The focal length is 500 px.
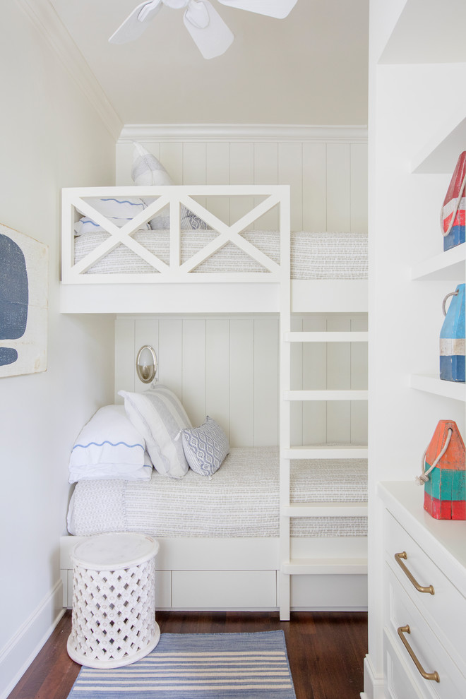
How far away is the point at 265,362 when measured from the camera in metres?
3.29

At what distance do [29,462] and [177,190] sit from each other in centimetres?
132

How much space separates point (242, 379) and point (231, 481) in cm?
102

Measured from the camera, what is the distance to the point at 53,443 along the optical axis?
7.25ft

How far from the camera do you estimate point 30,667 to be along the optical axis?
1.88 m

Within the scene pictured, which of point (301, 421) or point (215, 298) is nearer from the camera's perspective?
point (215, 298)

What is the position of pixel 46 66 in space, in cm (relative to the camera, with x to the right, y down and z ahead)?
(-78, -119, 210)

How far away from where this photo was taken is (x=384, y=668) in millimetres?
1499

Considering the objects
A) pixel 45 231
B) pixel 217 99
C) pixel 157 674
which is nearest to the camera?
pixel 157 674

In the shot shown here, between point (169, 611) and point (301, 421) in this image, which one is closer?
point (169, 611)

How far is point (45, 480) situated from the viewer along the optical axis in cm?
212

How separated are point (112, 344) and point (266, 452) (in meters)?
1.20

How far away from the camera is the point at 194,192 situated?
2.28 m

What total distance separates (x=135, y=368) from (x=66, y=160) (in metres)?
1.38

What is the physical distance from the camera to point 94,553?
6.51 feet

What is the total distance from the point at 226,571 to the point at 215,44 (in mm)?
2175

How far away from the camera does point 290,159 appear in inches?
129

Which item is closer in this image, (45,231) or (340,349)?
(45,231)

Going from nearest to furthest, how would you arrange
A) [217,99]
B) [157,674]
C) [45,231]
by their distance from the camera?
[157,674] < [45,231] < [217,99]

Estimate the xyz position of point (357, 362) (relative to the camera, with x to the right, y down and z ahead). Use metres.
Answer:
(0.82, 0.09, 3.29)

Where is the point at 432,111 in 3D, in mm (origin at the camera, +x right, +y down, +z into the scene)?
(602, -718, 1509)

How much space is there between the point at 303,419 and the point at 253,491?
1.07 m

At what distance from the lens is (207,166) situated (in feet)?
10.8
